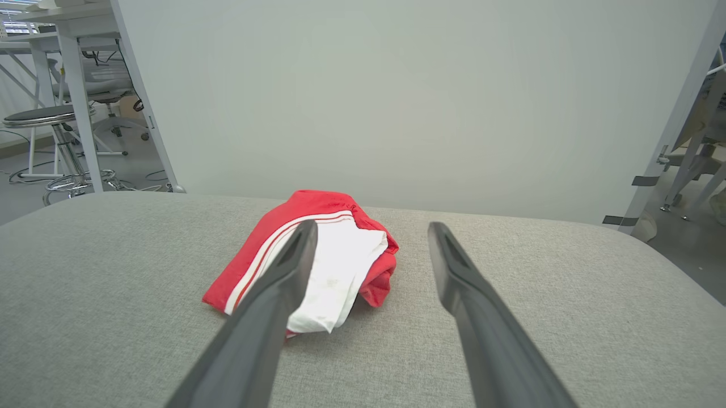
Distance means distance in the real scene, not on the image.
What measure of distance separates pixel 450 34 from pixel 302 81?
1.023 ft

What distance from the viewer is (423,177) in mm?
638

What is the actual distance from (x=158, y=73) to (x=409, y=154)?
0.663 m

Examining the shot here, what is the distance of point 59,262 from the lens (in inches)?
13.04

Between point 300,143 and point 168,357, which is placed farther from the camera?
point 300,143

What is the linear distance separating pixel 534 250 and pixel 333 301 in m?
0.286

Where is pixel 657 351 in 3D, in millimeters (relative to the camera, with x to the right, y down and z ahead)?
(259, 130, 228)

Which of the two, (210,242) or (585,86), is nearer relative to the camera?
(210,242)

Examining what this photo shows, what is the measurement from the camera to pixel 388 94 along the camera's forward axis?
571 mm

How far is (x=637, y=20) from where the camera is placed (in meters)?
0.420

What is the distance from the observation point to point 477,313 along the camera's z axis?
70 millimetres

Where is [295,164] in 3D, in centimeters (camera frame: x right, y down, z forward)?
(-17.2, -10.1, 70.7)

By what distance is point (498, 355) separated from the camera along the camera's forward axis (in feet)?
0.195

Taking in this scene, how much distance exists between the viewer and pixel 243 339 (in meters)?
0.063

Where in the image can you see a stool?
(34, 116)

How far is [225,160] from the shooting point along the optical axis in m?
0.757

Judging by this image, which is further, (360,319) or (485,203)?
(485,203)

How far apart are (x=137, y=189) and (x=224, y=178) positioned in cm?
101.6
